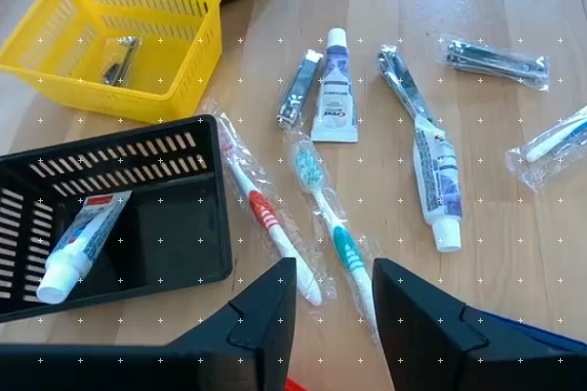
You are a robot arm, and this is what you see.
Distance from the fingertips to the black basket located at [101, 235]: 192 millimetres.
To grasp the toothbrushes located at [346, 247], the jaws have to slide right.
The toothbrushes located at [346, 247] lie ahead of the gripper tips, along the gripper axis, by 129 millimetres.
